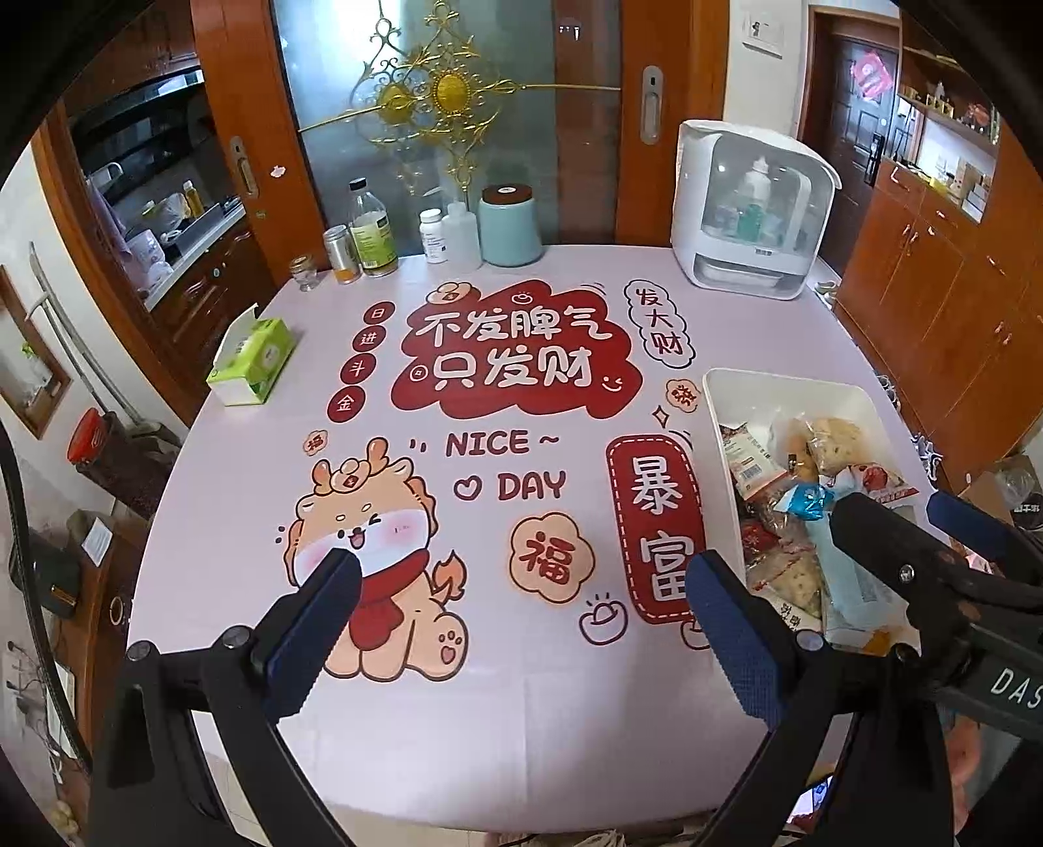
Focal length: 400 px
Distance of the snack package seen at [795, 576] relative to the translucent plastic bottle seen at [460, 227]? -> 673 millimeters.
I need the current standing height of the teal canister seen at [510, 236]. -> 134 millimeters.
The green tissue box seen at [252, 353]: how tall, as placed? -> 84 millimeters.
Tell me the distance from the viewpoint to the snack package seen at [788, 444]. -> 366 millimeters.
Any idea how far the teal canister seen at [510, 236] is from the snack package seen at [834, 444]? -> 567 millimeters.
